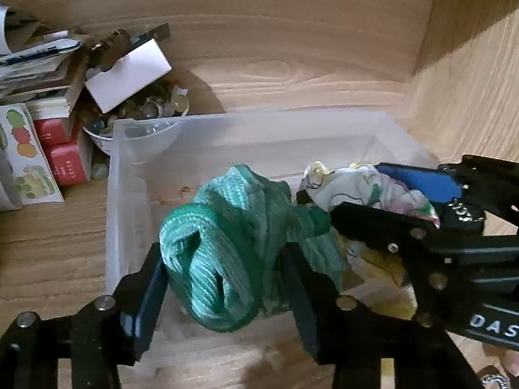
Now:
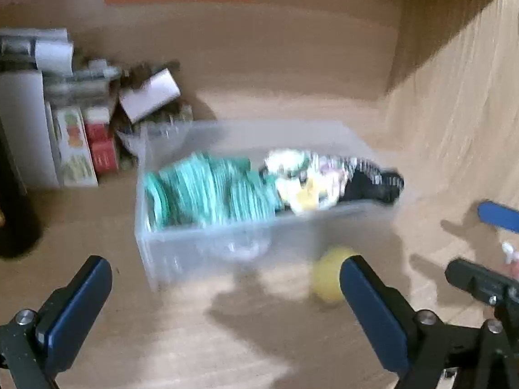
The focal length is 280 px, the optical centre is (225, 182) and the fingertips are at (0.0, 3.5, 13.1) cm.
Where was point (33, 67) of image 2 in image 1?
out of view
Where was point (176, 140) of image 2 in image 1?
[166, 137]
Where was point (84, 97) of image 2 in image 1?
[31, 86]
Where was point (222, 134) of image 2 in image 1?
[228, 126]
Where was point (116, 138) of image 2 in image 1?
[84, 136]
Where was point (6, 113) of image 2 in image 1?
out of view
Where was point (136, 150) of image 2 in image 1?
[110, 152]
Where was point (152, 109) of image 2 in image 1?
[132, 93]
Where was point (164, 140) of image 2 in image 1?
[150, 139]
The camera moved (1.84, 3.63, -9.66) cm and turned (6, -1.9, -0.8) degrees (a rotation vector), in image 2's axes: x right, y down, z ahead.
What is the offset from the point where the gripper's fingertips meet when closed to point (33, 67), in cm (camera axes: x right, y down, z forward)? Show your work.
Match in image 1: out of view, so can't triangulate
Estimated depth ≈ 20.5 cm
Right of the camera ≈ -18.5 cm
Down from the camera ≈ -11.0 cm
Offset = (right, down, depth) - fingertips = (-18.5, -11.0, 20.5) - (0.0, 3.5, 13.1) = (-18.5, -14.5, 7.4) cm
Between the fingers? no
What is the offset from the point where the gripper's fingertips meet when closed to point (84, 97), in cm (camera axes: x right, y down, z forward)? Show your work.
Match in image 1: (31, 86)
Lens distortion: too large to triangulate
Estimated depth ≈ 25.8 cm
Right of the camera ≈ -14.9 cm
Down from the camera ≈ -8.9 cm
Offset = (right, down, depth) - fingertips = (-14.9, -8.9, 25.8) - (0.0, 3.5, 13.1) = (-14.9, -12.4, 12.7) cm
Between the fingers? no
